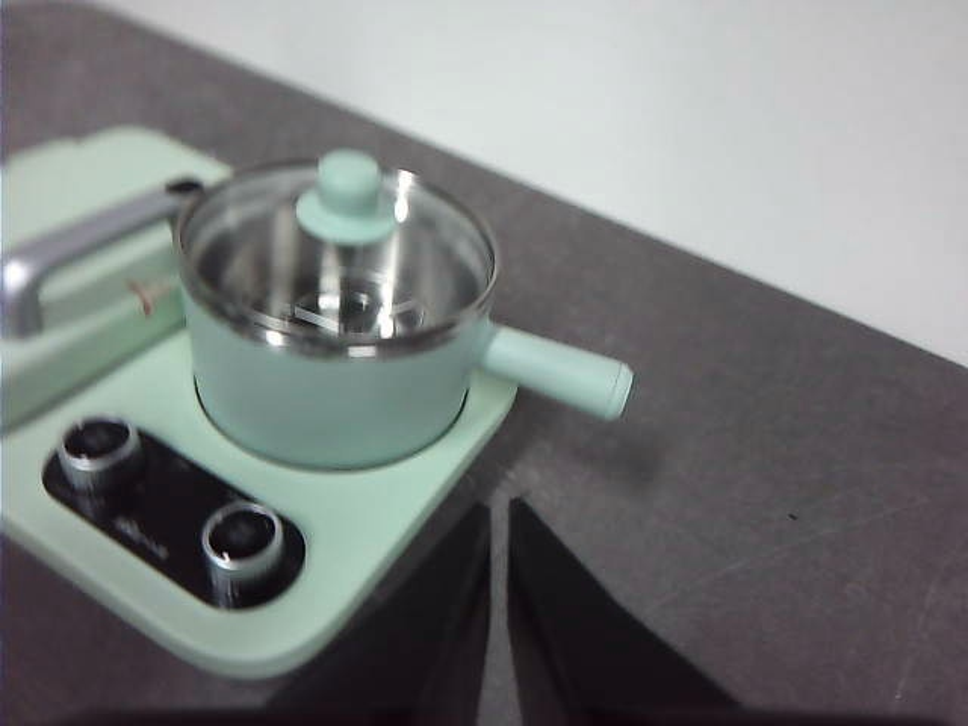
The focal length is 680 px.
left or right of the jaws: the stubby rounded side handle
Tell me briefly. Looks like right.
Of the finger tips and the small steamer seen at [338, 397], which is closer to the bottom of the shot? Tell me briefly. The finger tips are closer to the bottom edge than the small steamer seen at [338, 397].
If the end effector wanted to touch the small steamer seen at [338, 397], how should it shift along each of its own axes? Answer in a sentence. Move the gripper 7.3 centimetres to the left, 5.7 centimetres down and 18.1 centimetres forward.
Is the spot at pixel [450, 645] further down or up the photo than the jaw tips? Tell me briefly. In the photo, the spot at pixel [450, 645] appears further down.
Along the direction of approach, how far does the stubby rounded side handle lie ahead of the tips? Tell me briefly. About 22.1 centimetres, forward only.
